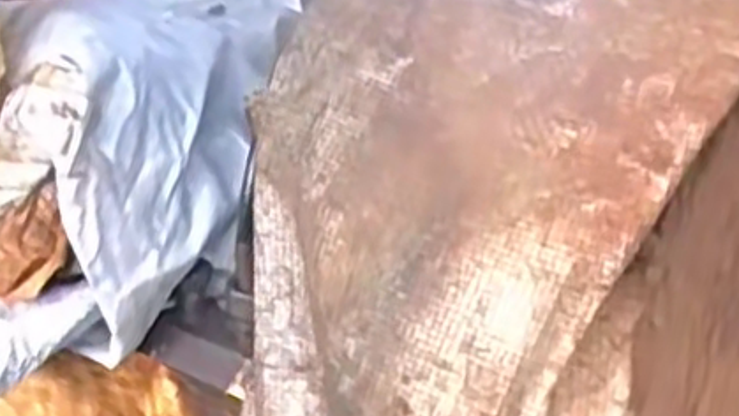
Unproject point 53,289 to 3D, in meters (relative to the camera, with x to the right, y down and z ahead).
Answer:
(-0.164, 0.043, 0.523)

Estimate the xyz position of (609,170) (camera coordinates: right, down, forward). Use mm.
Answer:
(93, -15, 398)

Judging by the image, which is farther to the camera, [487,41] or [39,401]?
[39,401]

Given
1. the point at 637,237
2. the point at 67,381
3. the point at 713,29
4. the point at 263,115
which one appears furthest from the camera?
the point at 67,381

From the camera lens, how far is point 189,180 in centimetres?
54.4

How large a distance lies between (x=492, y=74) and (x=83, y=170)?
195mm

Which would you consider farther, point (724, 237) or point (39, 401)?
point (39, 401)

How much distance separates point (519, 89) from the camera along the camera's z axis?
43.0 centimetres

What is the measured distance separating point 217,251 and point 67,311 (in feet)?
0.30

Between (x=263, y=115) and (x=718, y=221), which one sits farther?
(x=263, y=115)

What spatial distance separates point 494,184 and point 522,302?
4.9cm

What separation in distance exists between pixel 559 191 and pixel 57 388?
394 millimetres

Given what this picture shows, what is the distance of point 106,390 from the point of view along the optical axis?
2.051ft

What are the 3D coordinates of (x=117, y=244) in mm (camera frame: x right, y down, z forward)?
(-125, 18, 499)

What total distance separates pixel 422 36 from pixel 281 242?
11.9 cm

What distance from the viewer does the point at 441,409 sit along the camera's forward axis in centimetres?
40.0

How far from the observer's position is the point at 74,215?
47.7 centimetres

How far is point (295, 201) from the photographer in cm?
45.3

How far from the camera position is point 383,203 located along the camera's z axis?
0.43 meters

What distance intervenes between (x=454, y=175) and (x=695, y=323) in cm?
10.9

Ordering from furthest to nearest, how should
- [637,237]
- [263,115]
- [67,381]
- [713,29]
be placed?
[67,381], [263,115], [713,29], [637,237]

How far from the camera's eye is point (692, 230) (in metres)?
0.41

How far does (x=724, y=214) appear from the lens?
40.9 cm
